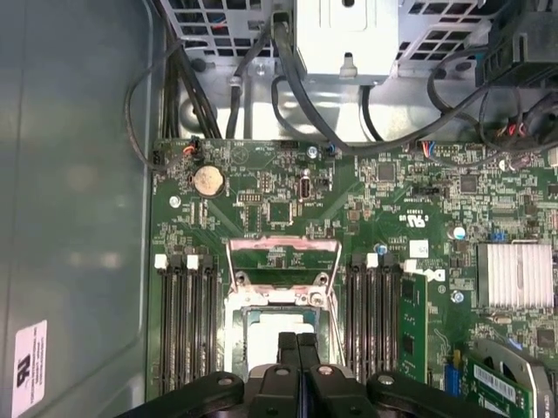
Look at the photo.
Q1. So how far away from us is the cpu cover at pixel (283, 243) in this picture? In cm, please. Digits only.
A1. 23.1

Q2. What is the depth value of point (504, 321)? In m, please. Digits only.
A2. 0.232

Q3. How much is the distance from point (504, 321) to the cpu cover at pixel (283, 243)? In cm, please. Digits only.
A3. 15.9

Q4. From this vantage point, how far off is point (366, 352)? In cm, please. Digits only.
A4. 23.1

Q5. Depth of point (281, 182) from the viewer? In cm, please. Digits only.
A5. 24.0

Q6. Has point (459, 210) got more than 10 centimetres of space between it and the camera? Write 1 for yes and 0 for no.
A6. 1

